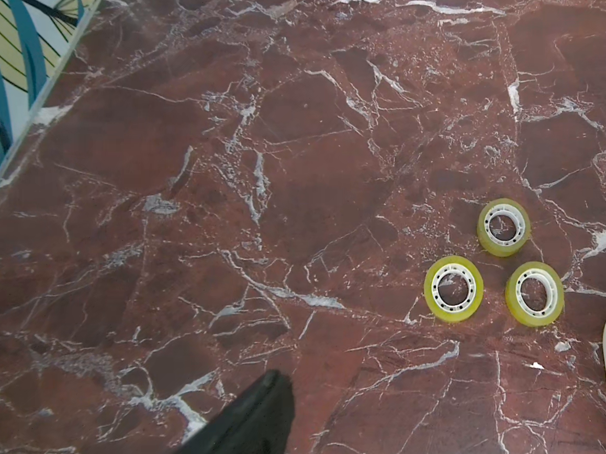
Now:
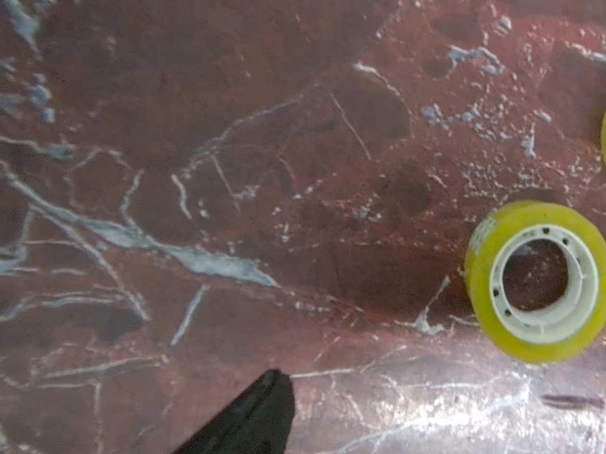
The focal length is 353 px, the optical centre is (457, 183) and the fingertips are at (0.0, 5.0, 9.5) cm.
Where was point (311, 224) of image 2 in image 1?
[359, 280]
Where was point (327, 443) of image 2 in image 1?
[365, 383]
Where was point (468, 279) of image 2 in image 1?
[425, 296]
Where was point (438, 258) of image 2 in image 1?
[412, 289]
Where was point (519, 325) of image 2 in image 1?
[448, 309]
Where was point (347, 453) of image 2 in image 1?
[375, 387]
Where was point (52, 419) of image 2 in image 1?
[244, 379]
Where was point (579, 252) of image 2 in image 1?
[469, 276]
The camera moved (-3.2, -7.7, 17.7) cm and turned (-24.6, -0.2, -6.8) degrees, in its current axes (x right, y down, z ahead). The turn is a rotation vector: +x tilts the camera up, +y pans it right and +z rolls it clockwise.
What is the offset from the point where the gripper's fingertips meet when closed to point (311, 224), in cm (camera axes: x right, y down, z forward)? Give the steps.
In image 1: (359, 280)
Lens distortion: small, but non-square pixels can throw off triangulation
Depth ≈ 12.3 cm
Right of the camera = (x − centre x) × depth / focal length = (311 − 457) × 12.3 / 353 = -5.1 cm
Down from the camera = (y − centre y) × depth / focal length = (224 − 183) × 12.3 / 353 = 1.4 cm
From the fingertips = (right, down, depth) − fingertips = (-5.1, 1.4, 12.3) − (0.0, 5.0, 9.5) = (-5.1, -3.6, 2.8) cm
Would the fingertips close on that exact spot? no
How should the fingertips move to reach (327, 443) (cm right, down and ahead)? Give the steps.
In image 1: (365, 383)
Lens distortion: small
With the camera's turn undone = (365, 383) rotated by (24.6, 0.2, 6.8) degrees = (366, 203)
Parallax in y = 203 − 443 = -240 px
Pixels from centre = 203 − 183 = 20 px
Depth = (focal length × move down − pixels from centre × move ahead) / parallax = (353 × (-7.7) − 20 × 17.7) / (-240) = (-2718.1 − 354) / (-240) = -3072.1 / (-240) = 12.8 cm
Right of the camera ≈ -4.7 cm
Down from the camera ≈ 8.9 cm
From the fingertips = (right, down, depth) − fingertips = (-4.7, 8.9, 12.8) − (0.0, 5.0, 9.5) = (-4.7, 3.9, 3.3) cm
Would the fingertips close on that exact spot? no
